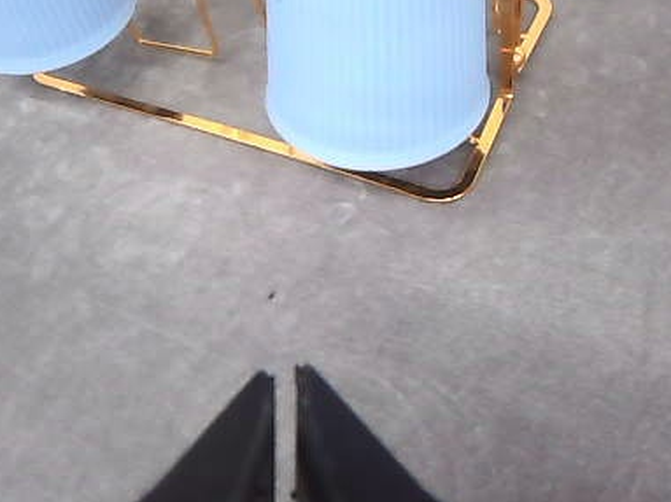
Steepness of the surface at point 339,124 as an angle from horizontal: 77°
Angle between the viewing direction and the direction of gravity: 34°
